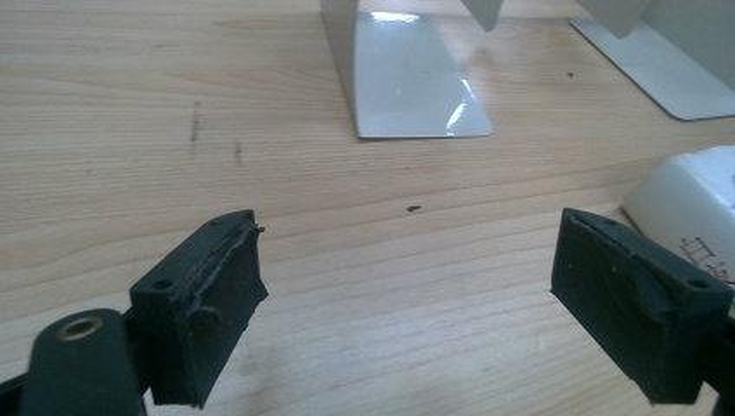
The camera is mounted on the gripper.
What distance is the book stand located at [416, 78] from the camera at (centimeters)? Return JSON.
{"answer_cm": 23.9}
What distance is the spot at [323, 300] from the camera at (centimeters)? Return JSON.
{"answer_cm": 14.5}
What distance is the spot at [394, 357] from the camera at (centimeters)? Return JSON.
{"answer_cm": 13.7}
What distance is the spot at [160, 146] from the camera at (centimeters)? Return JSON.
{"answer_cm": 17.6}
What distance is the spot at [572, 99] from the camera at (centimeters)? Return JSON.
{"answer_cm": 25.5}
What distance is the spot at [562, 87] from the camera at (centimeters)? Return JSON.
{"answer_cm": 26.2}
